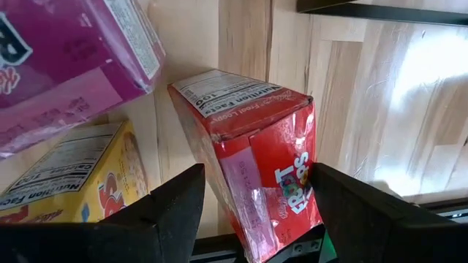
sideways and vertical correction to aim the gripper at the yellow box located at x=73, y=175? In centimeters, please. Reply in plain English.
Needs 9.2 centimeters to the left and 0.5 centimeters down to point at the yellow box located at x=73, y=175.
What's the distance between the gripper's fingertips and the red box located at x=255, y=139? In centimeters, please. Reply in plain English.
Approximately 2.8 centimeters.
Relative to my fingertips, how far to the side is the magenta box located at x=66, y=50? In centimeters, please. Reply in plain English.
It comes to 5.7 centimeters to the left.
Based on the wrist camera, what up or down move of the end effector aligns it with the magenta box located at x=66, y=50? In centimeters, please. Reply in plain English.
Move 5.4 centimeters up.
